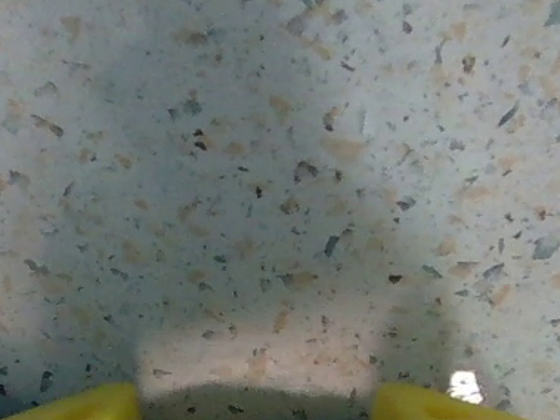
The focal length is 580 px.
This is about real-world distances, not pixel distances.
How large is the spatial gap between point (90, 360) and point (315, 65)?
2.31 inches

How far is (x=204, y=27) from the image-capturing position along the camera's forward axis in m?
0.08

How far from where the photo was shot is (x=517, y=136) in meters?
0.09

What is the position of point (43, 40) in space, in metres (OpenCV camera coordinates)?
(-0.033, -0.024, 0.079)

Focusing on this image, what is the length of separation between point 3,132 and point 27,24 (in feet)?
0.05

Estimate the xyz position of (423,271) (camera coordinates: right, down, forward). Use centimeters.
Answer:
(2.2, 1.0, 9.2)

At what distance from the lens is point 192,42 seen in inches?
3.17

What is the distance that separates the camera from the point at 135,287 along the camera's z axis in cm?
9.0

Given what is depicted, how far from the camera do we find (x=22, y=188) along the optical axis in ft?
0.28

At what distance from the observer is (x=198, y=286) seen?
9.1cm

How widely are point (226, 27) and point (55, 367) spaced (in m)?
0.06

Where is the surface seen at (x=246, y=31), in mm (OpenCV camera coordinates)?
(-5, -25, 81)

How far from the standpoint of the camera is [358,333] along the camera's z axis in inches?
3.72

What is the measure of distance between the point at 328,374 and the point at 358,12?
5.7 centimetres

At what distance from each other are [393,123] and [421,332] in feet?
0.11

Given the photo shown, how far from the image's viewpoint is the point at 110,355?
0.09m

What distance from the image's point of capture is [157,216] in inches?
3.44
